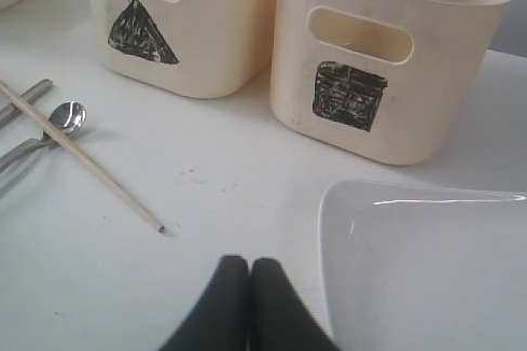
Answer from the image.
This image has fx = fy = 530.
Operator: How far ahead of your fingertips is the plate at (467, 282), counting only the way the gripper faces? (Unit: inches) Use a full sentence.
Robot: The approach-axis offset between the TCP and the plate at (467, 282) is 7in.
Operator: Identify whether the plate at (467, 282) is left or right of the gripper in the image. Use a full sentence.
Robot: To center on the plate at (467, 282), the arm must translate right.
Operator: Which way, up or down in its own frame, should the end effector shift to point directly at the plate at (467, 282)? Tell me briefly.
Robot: It's down.
